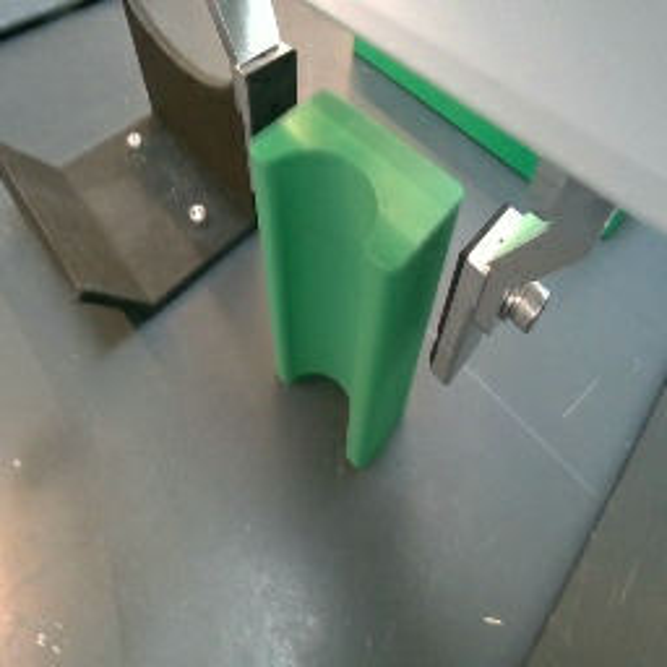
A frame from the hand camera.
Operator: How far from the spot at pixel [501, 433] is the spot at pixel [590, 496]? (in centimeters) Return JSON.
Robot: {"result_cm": 4.2}
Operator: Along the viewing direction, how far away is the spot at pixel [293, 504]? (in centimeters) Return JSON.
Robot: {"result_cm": 18.0}
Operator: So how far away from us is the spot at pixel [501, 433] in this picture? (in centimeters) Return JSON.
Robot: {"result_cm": 19.5}
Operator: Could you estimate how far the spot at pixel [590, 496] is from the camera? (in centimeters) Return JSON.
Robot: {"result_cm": 18.2}
